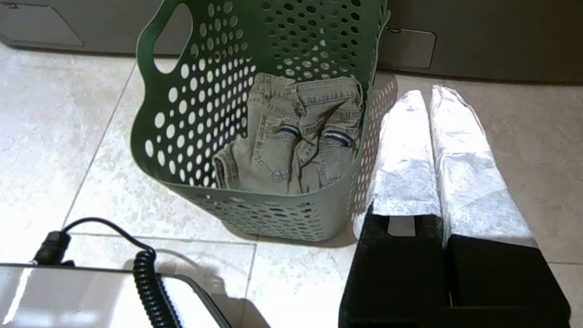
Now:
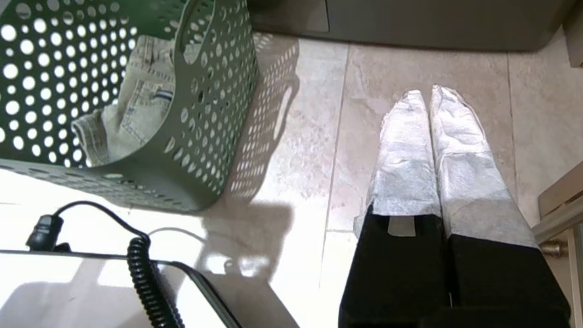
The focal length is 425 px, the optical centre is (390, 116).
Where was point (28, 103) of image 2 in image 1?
[189, 137]
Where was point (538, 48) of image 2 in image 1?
out of view
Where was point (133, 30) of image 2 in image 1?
[253, 68]
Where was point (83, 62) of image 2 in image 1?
[223, 98]
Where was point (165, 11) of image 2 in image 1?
[283, 50]
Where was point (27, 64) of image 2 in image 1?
[192, 100]
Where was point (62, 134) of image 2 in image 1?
[206, 167]
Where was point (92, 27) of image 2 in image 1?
[230, 66]
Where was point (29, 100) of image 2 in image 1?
[190, 134]
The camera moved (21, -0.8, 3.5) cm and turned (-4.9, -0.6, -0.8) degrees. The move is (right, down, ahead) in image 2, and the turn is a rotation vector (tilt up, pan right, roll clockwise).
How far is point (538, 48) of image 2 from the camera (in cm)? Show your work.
Match in image 1: out of view, so can't triangulate
Depth ≈ 86.8 cm
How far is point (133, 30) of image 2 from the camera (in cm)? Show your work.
Match in image 1: (253, 68)
Lens distortion: small
Corrected for the turn = (253, 68) rotated by (4.9, 0.6, 0.8) degrees = (257, 29)
Parallax in x = 257 - 133 = 124 px
Pixels from centre = 257 - 390 = -133 px
Depth = (focal length × move right - pixels from centre × move ahead) / parallax = (425 × 21 - (-133) × 3.5) / 124 = (8925 - (-465.5)) / 124 = 9390.5 / 124 = 75.7 cm
